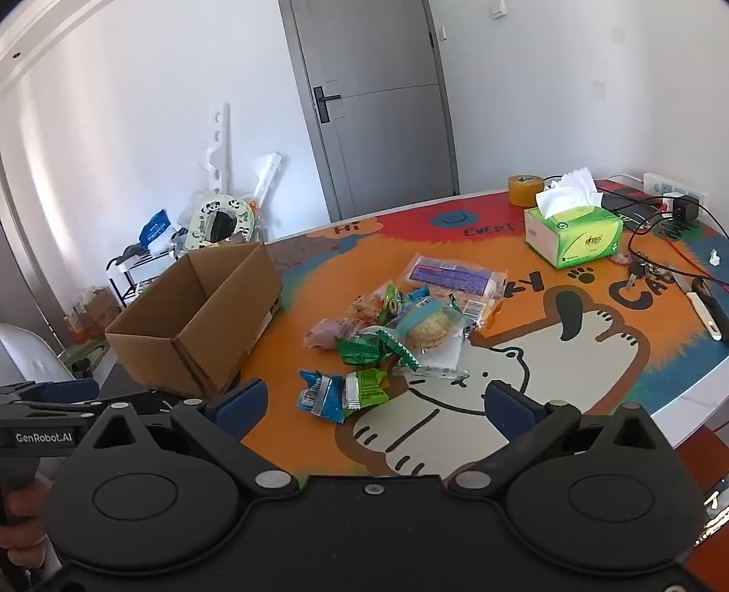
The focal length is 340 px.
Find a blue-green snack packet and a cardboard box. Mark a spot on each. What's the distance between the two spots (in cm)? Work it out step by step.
Blue-green snack packet: at (320, 399), depth: about 30.1 cm
Cardboard box: at (193, 327), depth: about 31.0 cm
Difference in the image plane: about 14.7 cm
Depth difference = 31.0 - 30.1 = 0.9 cm
Straight-line distance = sqrt(difference in the image plane^2 + depth difference^2) = sqrt(14.7^2 + 0.9^2) = 14.7 cm
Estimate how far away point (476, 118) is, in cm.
155.4
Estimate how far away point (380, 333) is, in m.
0.342
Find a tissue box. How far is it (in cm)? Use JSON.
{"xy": [581, 235], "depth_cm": 40.3}
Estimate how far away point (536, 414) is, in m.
0.089
